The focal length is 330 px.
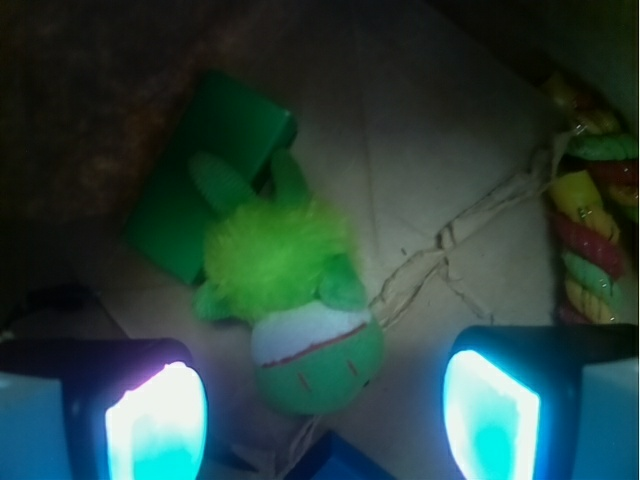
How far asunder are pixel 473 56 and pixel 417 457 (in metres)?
0.143

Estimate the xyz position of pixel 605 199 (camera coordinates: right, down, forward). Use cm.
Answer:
(9.7, -1.4, 9.8)

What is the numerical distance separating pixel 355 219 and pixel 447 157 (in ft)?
0.124

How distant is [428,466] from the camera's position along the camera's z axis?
0.114 metres

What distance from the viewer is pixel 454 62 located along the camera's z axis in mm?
110

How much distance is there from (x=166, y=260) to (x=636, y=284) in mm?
165

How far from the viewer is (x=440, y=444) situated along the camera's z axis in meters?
0.114

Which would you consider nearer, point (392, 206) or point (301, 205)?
point (301, 205)

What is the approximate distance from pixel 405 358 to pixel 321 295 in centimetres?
5.4

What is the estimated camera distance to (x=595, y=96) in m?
0.092

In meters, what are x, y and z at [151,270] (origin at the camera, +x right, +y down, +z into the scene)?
(-0.054, 0.009, 0.115)

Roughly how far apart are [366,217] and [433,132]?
3.7 cm

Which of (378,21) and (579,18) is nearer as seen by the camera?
(579,18)

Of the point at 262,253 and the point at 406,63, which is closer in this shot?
the point at 262,253

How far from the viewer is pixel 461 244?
0.370ft

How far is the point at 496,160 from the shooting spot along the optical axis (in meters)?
0.108

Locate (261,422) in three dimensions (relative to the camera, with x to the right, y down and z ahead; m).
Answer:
(-0.015, 0.062, 0.112)

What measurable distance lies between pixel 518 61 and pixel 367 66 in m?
0.050

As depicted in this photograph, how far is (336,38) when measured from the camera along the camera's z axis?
0.372 ft

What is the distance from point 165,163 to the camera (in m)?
0.105

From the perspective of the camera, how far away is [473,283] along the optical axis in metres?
0.113
